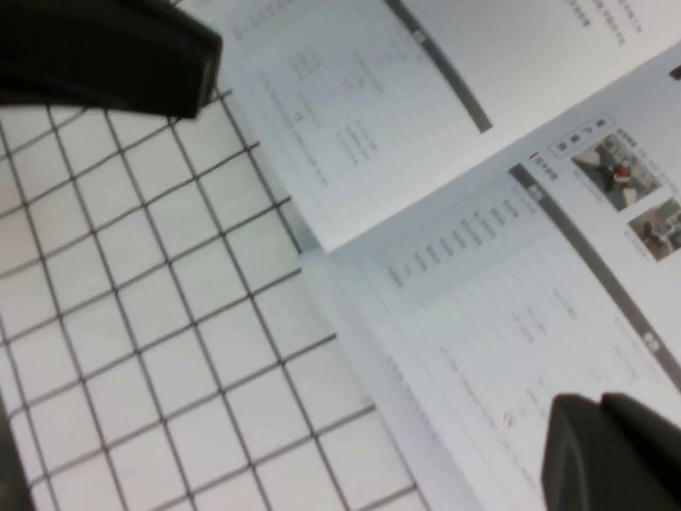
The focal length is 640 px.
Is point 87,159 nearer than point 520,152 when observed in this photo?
No

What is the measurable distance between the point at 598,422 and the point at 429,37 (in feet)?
0.952

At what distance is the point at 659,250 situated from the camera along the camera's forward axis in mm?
316

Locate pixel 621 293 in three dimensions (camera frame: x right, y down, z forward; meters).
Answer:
(0.138, 0.012, 0.316)

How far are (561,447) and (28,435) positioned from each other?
376 millimetres

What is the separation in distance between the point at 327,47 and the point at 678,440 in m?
0.316

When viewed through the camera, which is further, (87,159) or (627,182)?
(87,159)

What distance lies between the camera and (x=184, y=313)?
1.316 feet

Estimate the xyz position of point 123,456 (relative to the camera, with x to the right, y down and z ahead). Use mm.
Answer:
(-127, 110, 385)

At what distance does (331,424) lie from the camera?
0.359 metres

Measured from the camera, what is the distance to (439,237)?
0.346 metres

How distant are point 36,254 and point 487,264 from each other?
29.9 cm

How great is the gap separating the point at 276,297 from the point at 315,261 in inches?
1.34

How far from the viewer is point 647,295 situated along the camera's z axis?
1.028ft

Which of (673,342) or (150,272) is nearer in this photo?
(673,342)

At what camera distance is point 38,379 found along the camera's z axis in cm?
41.4

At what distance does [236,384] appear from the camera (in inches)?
14.96

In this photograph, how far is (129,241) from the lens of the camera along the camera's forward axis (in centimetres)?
42.4

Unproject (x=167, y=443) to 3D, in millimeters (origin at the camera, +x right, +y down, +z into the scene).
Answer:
(-100, 102, 380)

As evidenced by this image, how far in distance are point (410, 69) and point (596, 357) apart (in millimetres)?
177

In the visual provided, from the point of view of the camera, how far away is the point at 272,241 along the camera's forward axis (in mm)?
399
